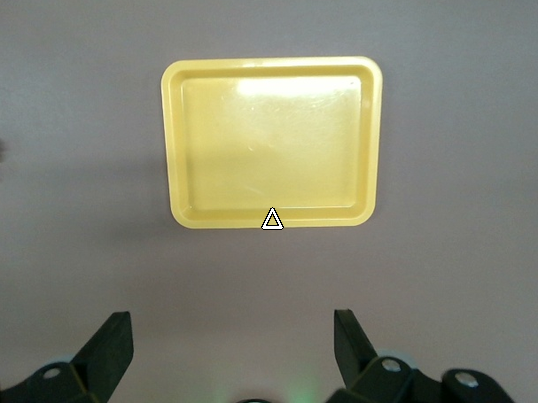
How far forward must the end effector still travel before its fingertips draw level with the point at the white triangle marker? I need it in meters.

0.40

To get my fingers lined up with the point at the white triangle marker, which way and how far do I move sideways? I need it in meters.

right: 0.04

